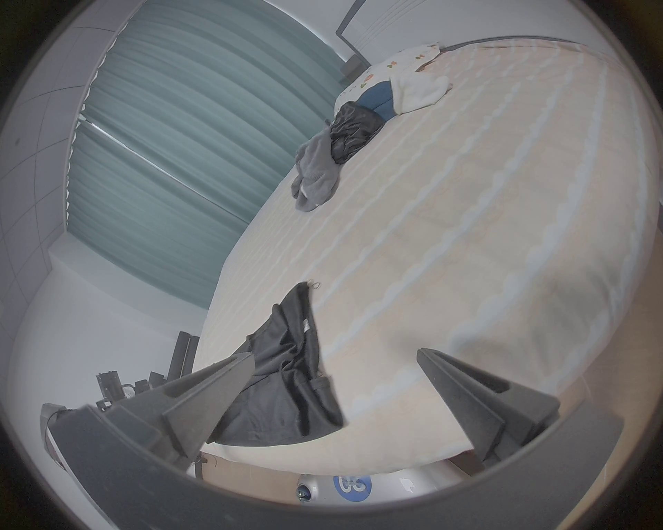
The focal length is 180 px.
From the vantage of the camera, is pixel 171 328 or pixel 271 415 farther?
pixel 171 328

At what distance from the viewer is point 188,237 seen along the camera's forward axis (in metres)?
1.620

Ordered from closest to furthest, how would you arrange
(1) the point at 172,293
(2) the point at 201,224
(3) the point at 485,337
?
(3) the point at 485,337
(2) the point at 201,224
(1) the point at 172,293

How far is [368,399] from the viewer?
140 mm

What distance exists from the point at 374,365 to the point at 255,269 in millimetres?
544

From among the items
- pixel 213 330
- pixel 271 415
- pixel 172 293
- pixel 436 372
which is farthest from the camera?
pixel 172 293

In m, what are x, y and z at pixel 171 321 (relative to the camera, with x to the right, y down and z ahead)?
(-2.159, 0.745, 1.848)

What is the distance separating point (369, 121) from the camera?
1.260 feet

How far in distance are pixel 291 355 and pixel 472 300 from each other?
21.9 cm

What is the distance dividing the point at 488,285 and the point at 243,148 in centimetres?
175.6

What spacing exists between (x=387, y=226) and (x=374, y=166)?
0.181 meters

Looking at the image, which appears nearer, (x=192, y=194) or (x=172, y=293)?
(x=192, y=194)

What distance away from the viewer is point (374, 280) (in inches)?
8.10

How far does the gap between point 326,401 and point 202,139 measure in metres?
1.864

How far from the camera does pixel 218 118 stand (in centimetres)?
103.4

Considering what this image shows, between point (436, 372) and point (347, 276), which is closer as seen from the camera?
point (436, 372)

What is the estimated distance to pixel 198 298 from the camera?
2.218 meters

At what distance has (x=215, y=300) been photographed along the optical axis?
1012 mm

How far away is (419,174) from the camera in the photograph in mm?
225

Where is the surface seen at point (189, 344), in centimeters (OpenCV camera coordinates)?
(-191.0, 105.3, 190.6)

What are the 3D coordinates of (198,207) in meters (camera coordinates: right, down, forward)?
(-1.300, -0.573, 1.461)

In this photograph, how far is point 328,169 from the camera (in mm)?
416

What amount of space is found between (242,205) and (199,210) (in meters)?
0.458
